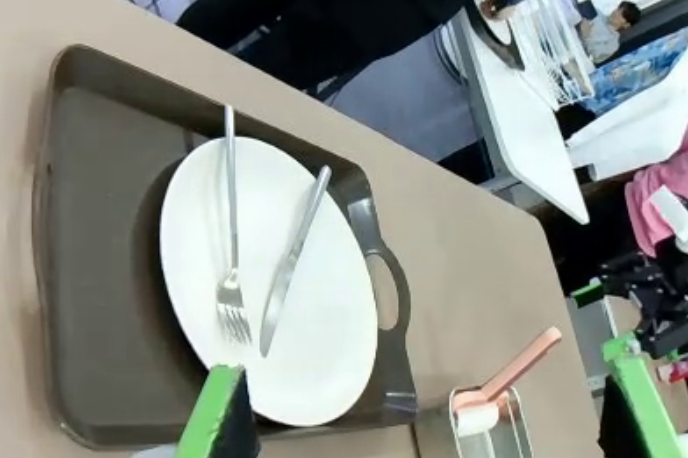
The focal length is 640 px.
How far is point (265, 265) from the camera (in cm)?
53.2
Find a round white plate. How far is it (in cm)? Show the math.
Position in the image: (313, 374)
Endpoints: (200, 146), (335, 416)
Size in pixels = √((335 − 200)² + (416 − 146)²) = 302 px
Physical size ≈ 25.1 cm
Depth = focal length × physical size ÷ size in pixels = 640 × 25.1 ÷ 302 = 53.2 cm
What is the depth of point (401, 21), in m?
1.212
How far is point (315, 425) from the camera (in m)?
0.490
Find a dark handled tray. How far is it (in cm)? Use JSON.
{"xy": [127, 374], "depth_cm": 38.3}
